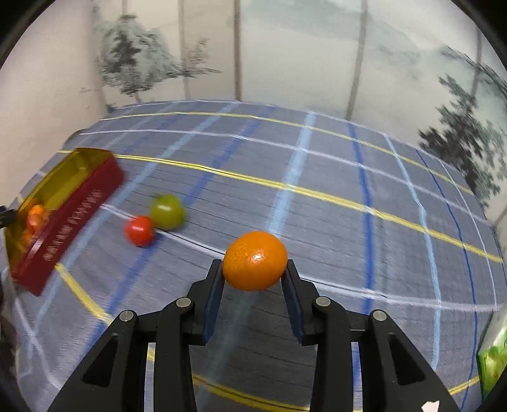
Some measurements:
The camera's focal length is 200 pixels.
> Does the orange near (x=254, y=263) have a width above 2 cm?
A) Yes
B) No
A) Yes
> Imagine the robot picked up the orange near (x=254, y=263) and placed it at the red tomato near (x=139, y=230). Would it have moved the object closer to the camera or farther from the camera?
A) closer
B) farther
B) farther
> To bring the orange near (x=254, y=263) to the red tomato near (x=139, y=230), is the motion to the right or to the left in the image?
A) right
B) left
B) left
